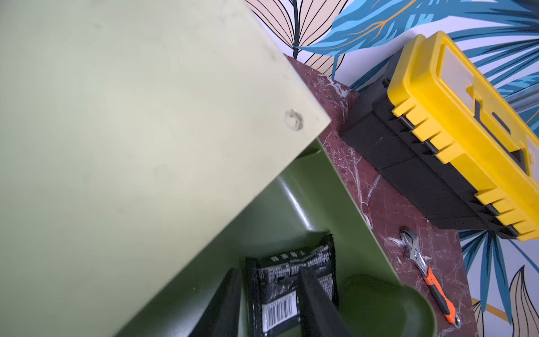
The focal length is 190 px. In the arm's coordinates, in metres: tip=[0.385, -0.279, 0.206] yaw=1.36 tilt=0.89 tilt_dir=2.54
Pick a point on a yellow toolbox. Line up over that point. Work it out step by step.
Yellow toolbox: at (457, 145)
Going straight down, the gripper lands at: (250, 267)
Offset right in the image ≈ 0.316 m
Offset up in the image ≈ 0.135 m
Image right, in the arm's axes = (cos(yaw), sin(yaw)) = (cos(1.36), sin(1.36)) = (0.209, 0.978)
Image up, in the arm's axes = (-sin(yaw), cos(yaw)) = (-0.978, 0.209)
Move = offset right × image right + offset up × image up = 0.316 × (0.209, 0.978) + 0.135 × (-0.978, 0.209) = (-0.066, 0.337) m
Target = tip + move = (0.385, -0.279) + (-0.066, 0.337) = (0.319, 0.058) m
Length of the move = √((-0.066)² + 0.337²) = 0.343 m
Lined up before the move (within 0.02 m)? 0.343 ≥ 0.02, so no
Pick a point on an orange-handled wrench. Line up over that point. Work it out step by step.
Orange-handled wrench: at (408, 235)
Going straight down, the gripper lands at: (250, 267)
Offset right in the image ≈ 0.398 m
Offset up in the image ≈ 0.018 m
Image right, in the arm's axes = (cos(yaw), sin(yaw)) = (cos(1.36), sin(1.36)) = (0.209, 0.978)
Image up, in the arm's axes = (-sin(yaw), cos(yaw)) = (-0.978, 0.209)
Move = offset right × image right + offset up × image up = 0.398 × (0.209, 0.978) + 0.018 × (-0.978, 0.209) = (0.066, 0.393) m
Target = tip + move = (0.385, -0.279) + (0.066, 0.393) = (0.451, 0.114) m
Length of the move = √(0.066² + 0.393²) = 0.399 m
Lined up before the move (within 0.02 m)? 0.399 ≥ 0.02, so no
